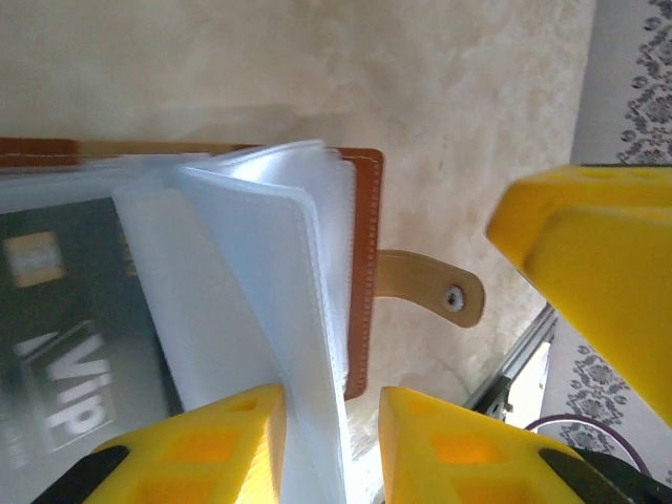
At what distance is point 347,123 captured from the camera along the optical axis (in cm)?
17.0

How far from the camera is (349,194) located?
14.9 centimetres

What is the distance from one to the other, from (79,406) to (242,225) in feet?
0.196

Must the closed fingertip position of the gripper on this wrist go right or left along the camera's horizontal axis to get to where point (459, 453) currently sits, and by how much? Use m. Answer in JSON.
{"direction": "right", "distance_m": 0.022}

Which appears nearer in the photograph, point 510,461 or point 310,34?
point 510,461

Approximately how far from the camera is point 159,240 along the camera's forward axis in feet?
0.340

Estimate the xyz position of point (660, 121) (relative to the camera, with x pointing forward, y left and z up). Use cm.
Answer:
(46.4, -37.7, 15.2)

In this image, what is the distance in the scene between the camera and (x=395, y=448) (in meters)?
0.074

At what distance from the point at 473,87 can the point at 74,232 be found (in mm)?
235

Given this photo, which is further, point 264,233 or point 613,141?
point 613,141

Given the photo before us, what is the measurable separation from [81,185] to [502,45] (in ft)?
0.901

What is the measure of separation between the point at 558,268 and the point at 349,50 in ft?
0.409

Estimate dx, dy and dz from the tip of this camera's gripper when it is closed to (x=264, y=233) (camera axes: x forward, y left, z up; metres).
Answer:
(0.001, 0.016, 0.039)

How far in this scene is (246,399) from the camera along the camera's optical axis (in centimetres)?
8.2

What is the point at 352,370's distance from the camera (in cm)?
17.3

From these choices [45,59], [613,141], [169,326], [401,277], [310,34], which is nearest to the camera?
[45,59]

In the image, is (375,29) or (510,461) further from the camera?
(375,29)

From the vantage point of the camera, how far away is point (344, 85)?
16.4 centimetres

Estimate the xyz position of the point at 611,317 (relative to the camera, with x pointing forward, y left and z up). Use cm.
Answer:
(6.8, -4.7, -1.0)

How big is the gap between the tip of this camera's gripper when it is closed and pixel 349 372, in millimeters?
80

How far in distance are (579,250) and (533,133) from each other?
12.95 inches

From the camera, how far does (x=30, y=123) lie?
0.090 metres

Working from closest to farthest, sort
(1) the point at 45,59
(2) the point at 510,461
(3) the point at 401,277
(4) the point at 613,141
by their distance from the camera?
1. (2) the point at 510,461
2. (1) the point at 45,59
3. (3) the point at 401,277
4. (4) the point at 613,141

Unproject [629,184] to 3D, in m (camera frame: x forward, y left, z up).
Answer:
(0.094, -0.069, 0.016)

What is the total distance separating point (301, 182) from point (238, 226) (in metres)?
0.042

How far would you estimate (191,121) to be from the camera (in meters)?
0.119

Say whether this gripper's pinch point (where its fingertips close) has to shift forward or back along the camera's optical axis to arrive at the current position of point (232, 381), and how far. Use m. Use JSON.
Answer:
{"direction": "forward", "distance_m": 0.020}
